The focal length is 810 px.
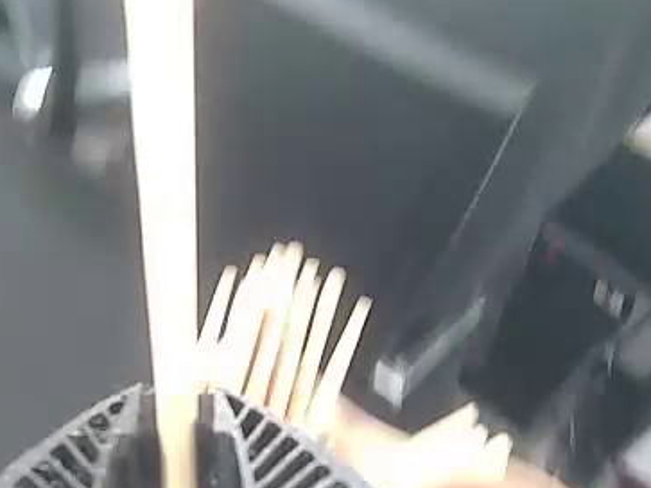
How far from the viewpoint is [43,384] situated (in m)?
0.398

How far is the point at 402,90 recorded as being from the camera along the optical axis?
445 mm

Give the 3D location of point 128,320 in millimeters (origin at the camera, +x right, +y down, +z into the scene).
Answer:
(-113, 44, 458)

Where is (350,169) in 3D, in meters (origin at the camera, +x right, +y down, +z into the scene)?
(0.014, -0.044, 0.484)

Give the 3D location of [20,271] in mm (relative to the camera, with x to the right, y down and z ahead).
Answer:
(-173, 16, 447)

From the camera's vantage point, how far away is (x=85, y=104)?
59.9cm

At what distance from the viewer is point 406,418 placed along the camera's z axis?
518 millimetres

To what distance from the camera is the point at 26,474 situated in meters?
0.096

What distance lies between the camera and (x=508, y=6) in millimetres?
435

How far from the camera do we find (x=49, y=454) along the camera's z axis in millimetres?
101

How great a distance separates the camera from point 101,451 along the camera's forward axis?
10.5 centimetres

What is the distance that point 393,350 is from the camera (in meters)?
0.533
